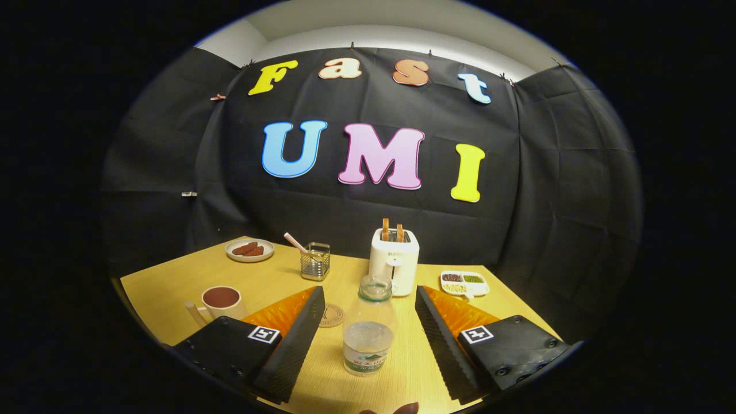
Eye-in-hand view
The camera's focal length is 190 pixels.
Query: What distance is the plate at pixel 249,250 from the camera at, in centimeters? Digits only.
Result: 58.7
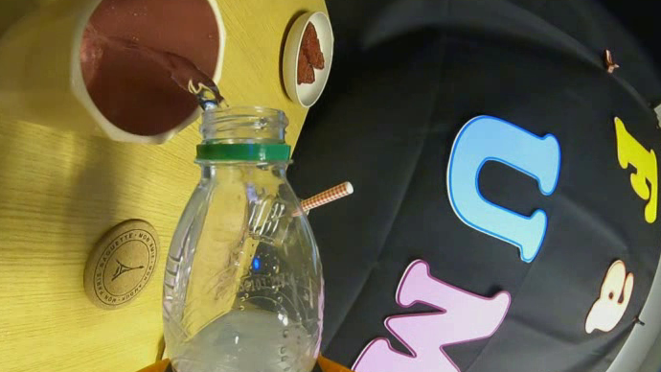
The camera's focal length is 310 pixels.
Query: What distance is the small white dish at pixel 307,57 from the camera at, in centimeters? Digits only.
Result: 53.4
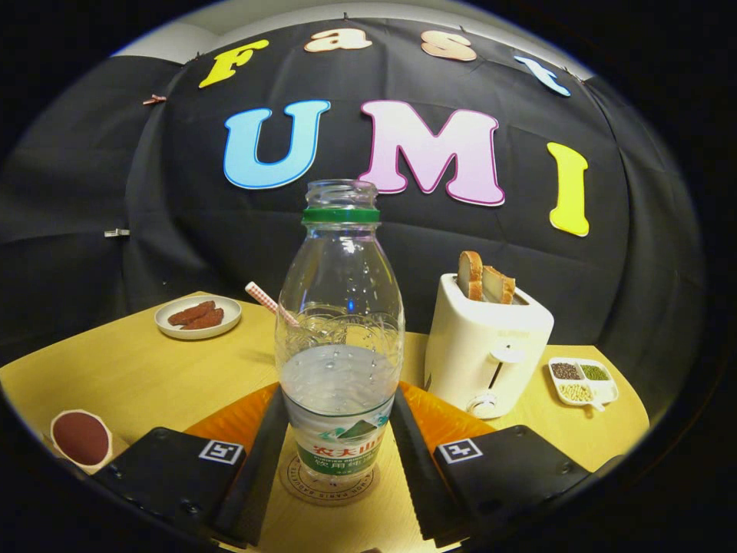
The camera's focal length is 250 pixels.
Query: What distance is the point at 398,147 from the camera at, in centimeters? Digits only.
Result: 50.7
